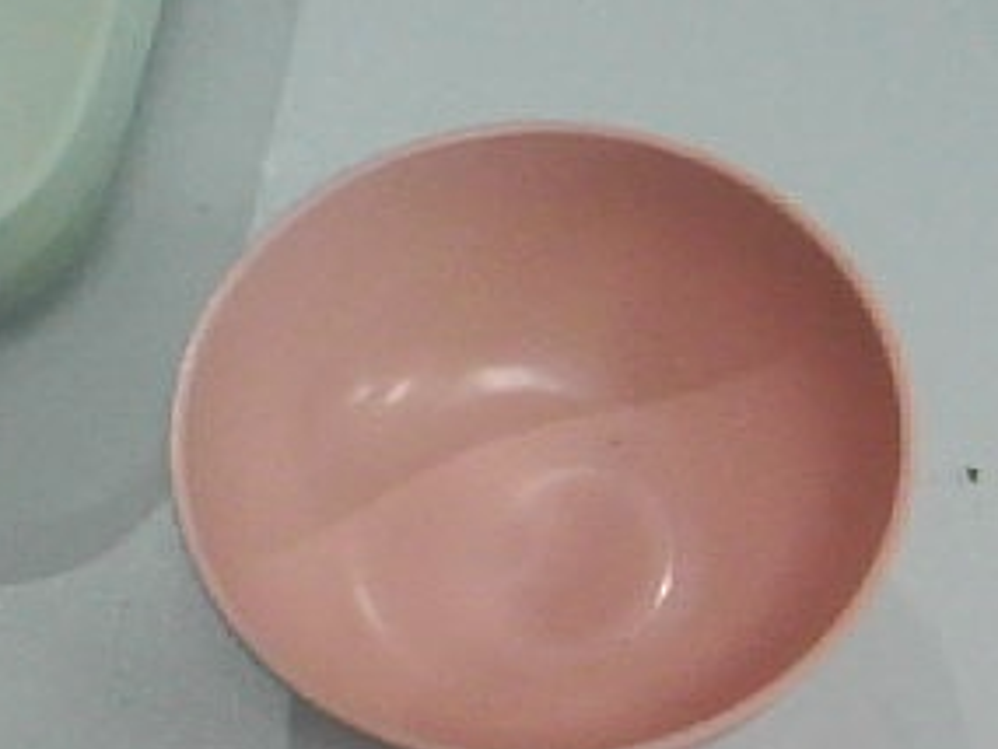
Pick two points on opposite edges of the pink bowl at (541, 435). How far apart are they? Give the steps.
Physical span ≈ 13.2 cm
Edges: (173, 449), (905, 449)
Apparent span = 905 - 173 = 732 px
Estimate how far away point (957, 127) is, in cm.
40.7
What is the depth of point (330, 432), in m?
0.34
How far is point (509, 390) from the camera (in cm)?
35.8
